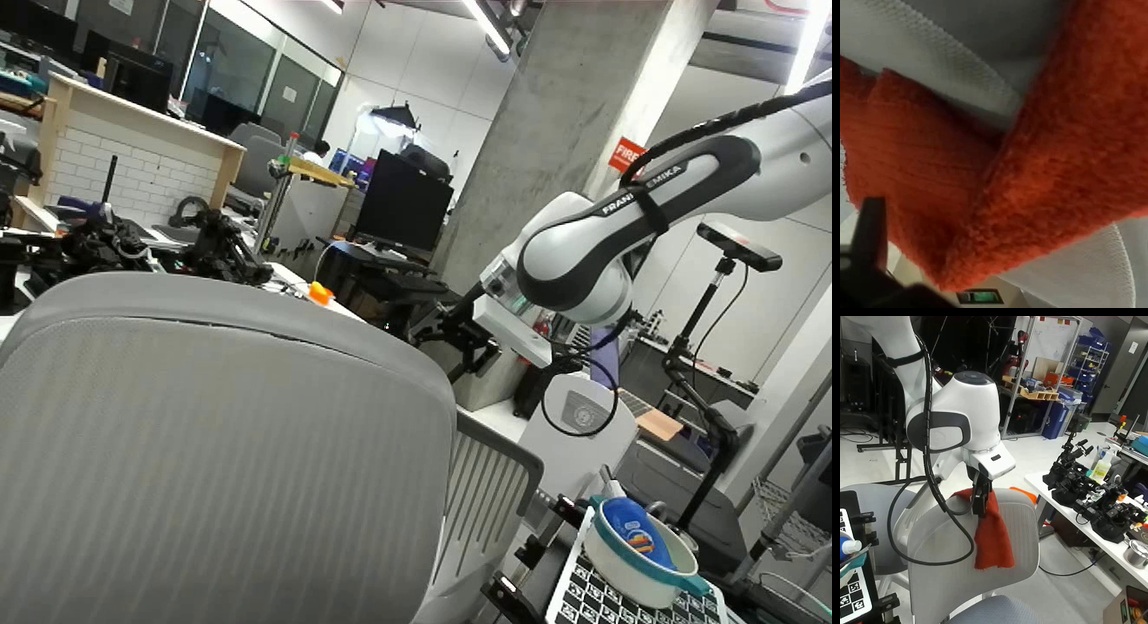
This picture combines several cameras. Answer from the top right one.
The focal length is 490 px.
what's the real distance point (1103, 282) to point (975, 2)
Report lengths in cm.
19.0 cm
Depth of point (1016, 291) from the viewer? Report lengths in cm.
128.1 cm
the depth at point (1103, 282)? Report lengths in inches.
11.0 in
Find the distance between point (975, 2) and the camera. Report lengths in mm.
143 mm
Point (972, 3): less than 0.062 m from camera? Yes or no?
No
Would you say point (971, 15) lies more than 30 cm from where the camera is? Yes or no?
No
